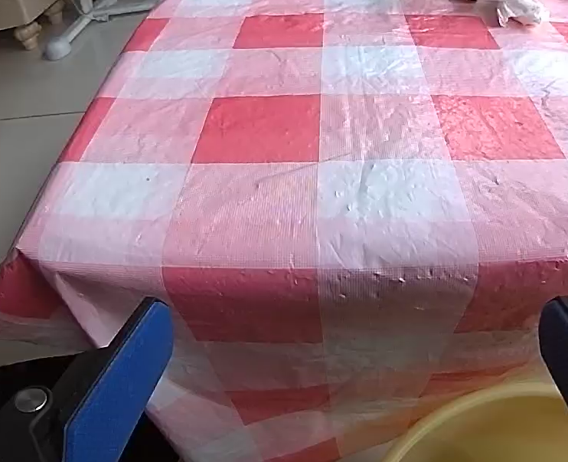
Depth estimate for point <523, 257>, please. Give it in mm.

approximately 155 mm

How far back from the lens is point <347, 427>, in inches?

approximately 12.5 in

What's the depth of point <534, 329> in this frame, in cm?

approximately 18.9 cm

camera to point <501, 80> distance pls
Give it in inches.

approximately 9.1 in

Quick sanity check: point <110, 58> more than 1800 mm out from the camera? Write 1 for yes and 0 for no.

0

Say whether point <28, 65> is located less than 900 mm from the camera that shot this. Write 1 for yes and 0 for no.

0

